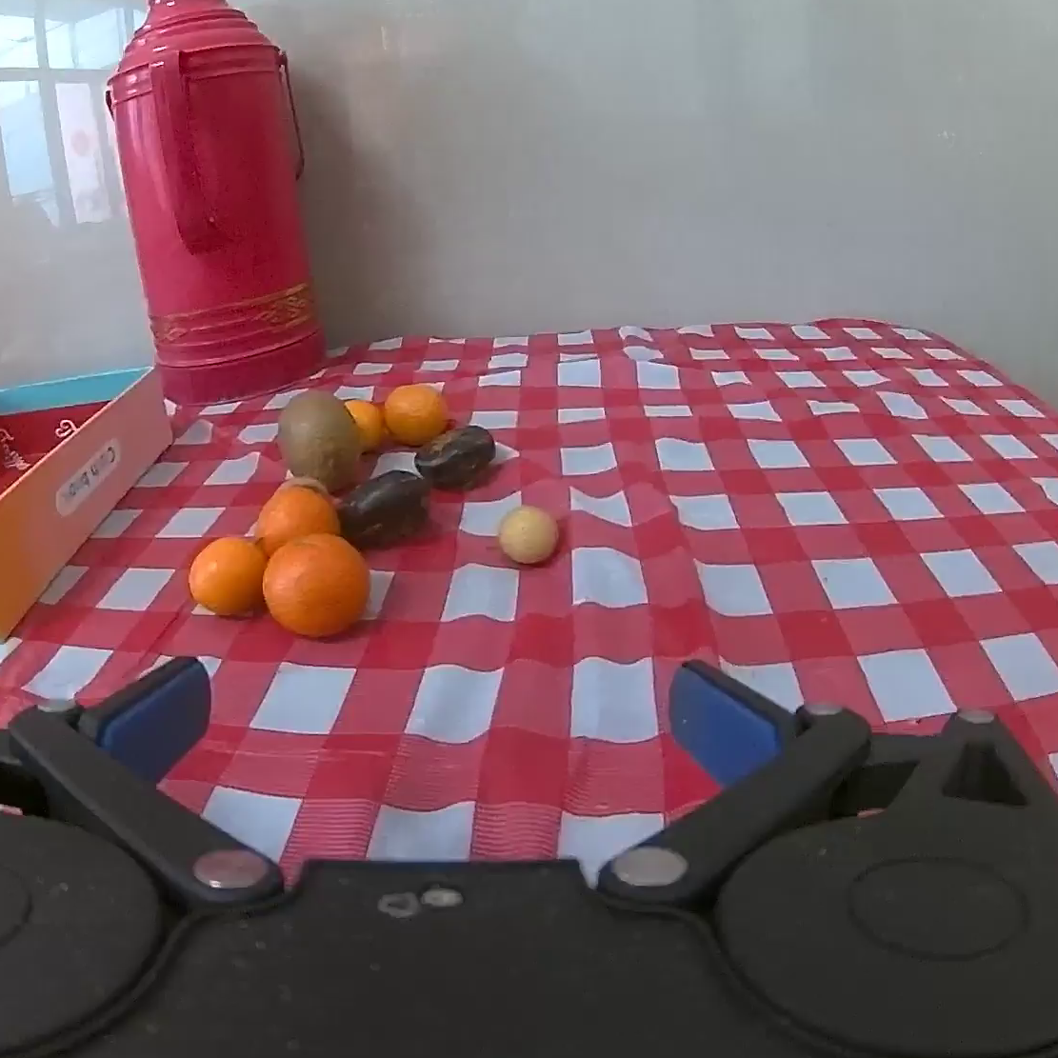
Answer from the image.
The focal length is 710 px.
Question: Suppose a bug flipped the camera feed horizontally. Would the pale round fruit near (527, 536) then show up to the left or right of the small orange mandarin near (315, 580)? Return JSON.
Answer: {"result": "left"}

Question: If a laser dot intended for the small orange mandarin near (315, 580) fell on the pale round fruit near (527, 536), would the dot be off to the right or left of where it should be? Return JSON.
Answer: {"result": "right"}

